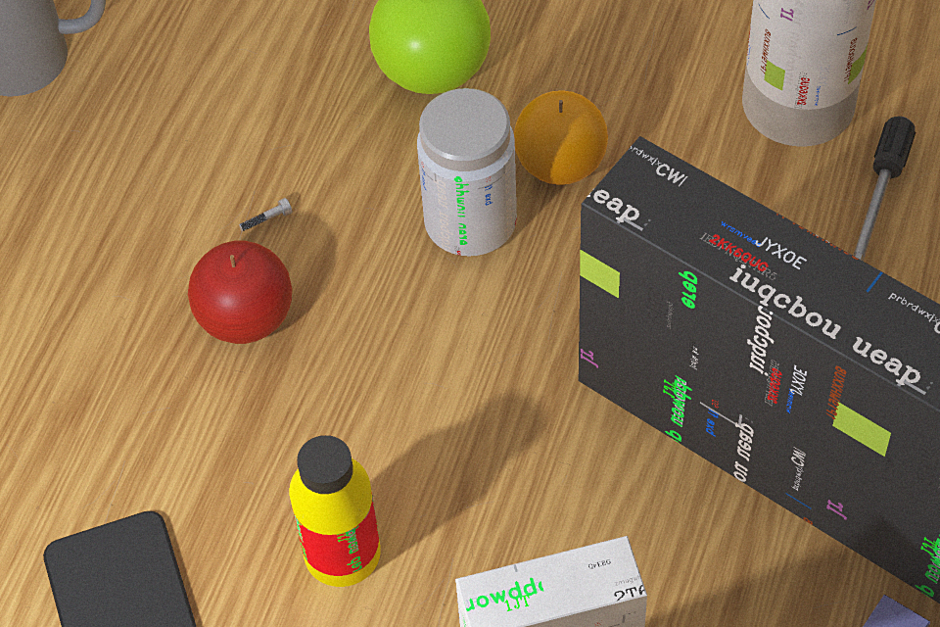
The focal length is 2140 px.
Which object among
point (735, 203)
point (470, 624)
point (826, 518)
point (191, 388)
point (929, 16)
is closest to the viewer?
point (470, 624)

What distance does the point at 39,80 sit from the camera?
1.461 metres

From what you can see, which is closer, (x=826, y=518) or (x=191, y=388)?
(x=826, y=518)

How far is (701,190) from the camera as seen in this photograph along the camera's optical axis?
3.832ft

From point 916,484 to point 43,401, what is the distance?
1.771 ft

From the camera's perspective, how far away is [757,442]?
1238 millimetres

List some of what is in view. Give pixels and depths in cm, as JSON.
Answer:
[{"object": "bolt", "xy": [268, 215], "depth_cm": 139.5}, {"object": "screwdriver", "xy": [887, 169], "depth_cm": 139.0}]

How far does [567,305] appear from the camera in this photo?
4.460 feet

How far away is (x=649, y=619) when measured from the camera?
1242mm

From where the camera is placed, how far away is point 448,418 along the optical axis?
1.318 metres

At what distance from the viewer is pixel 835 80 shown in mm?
1365

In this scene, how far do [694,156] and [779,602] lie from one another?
1.067ft

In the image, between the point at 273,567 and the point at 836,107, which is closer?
the point at 273,567

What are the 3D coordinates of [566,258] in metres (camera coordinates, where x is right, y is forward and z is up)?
(0.062, 1.379, 0.036)

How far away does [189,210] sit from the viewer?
1409 mm

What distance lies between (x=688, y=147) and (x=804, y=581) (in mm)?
321

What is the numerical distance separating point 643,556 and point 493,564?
8.9 centimetres

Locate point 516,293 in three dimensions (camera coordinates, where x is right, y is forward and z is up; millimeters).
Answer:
(30, 1365, 13)
